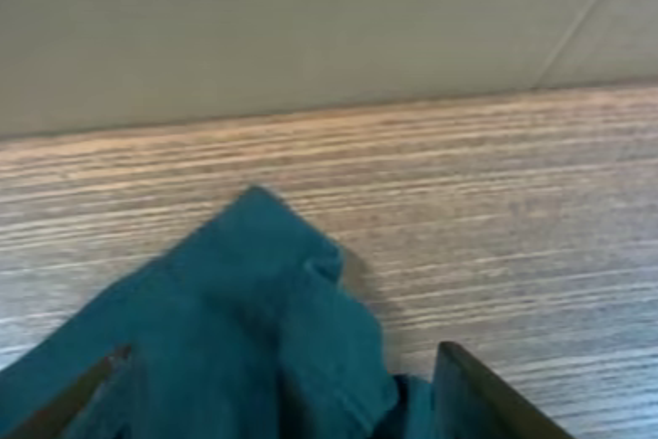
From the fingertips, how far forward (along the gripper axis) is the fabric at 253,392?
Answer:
1.7 inches
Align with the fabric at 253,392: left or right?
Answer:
left
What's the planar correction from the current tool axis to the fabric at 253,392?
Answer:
0.4 inches left / 2.1 inches down
